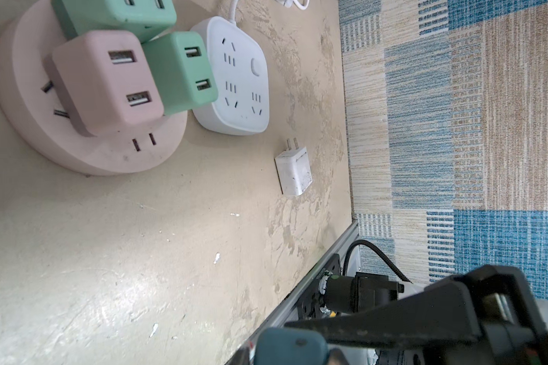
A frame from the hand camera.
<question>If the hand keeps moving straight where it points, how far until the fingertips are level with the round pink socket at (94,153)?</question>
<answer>8.2 cm</answer>
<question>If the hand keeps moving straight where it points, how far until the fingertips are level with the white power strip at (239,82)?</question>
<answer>22.0 cm</answer>
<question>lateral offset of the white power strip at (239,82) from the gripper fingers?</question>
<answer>4.8 cm to the left</answer>
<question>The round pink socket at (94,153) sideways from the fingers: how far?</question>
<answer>11.1 cm to the left</answer>
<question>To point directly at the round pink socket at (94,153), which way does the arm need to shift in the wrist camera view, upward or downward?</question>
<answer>Up</answer>
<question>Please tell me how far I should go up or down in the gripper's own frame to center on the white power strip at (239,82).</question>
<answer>5.7 cm up</answer>
